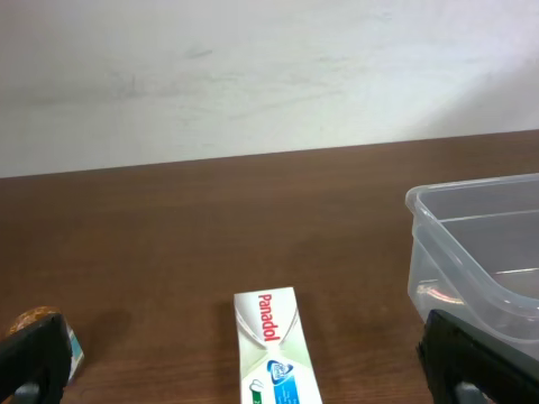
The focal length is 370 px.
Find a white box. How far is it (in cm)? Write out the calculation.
Position in the image: (276, 368)
Edges: (240, 349), (306, 345)
Size in the image = √((306 - 240)² + (349 - 345)²) = 66 px
True size ≈ 4.6 cm
Depth = focal length · true size / size in the image = 370 · 4.6 / 66 = 25.8 cm
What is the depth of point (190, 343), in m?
0.298
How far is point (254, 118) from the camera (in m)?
0.596
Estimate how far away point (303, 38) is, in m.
0.542
